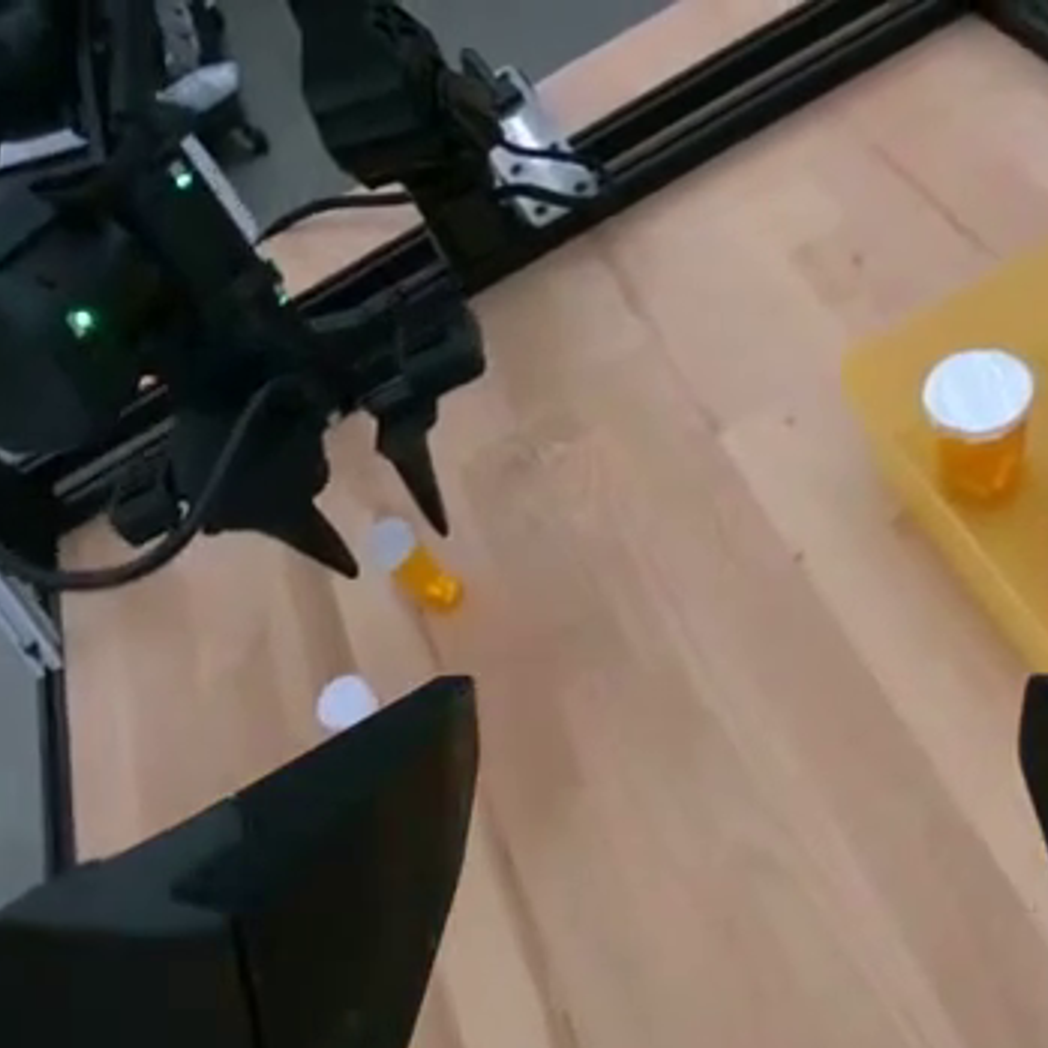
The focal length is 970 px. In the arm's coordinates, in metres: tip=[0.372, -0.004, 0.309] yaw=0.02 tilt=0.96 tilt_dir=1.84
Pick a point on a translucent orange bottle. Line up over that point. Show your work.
Translucent orange bottle: at (980, 391)
Where the gripper would land: (957, 1014)
Offset right in the image ≈ 0.051 m
Offset up in the image ≈ 0.234 m
Image right, in the arm's axes = (cos(yaw), sin(yaw)) = (cos(0.02), sin(0.02)) = (1.000, 0.020)
Image up, in the arm's axes = (-sin(yaw), cos(yaw)) = (-0.020, 1.000)
Move = offset right * image right + offset up * image up = 0.051 * (1.000, 0.020) + 0.234 * (-0.020, 1.000) = (0.046, 0.235) m
Goal = tip + move = (0.372, -0.004) + (0.046, 0.235) = (0.418, 0.231) m
Distance to move = sqrt(0.046^2 + 0.235^2) = 0.239 m
Lined up already (within 0.02 m)? 0.239 >= 0.02, so no
